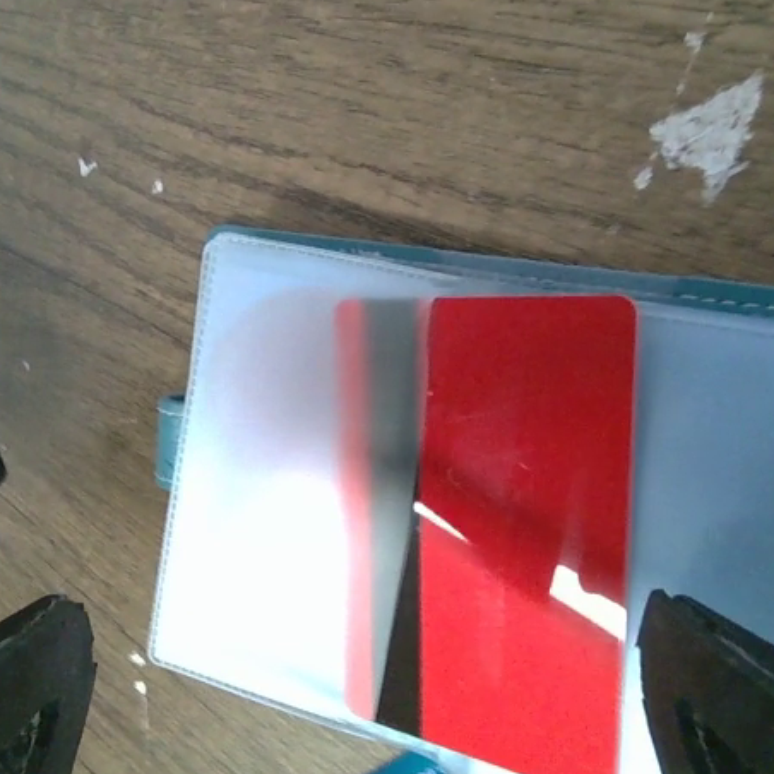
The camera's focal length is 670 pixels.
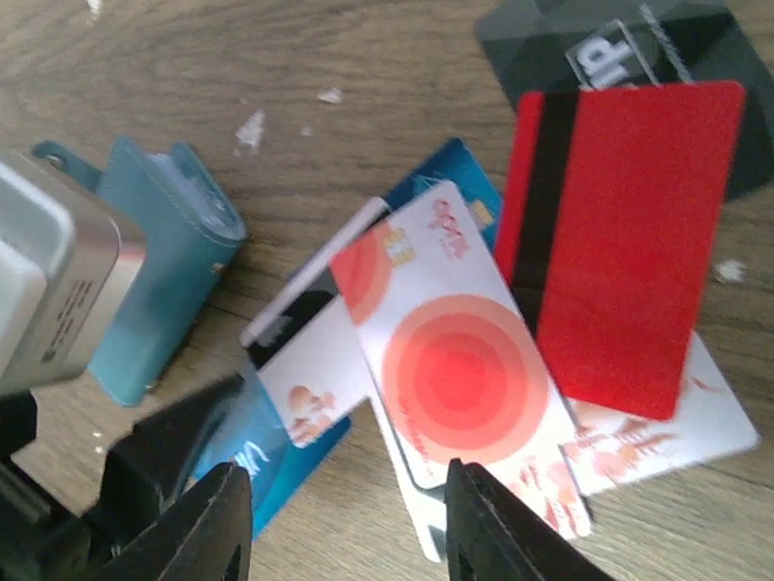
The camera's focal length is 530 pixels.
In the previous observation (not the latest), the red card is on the right.
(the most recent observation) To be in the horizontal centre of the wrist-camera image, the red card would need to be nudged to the left.
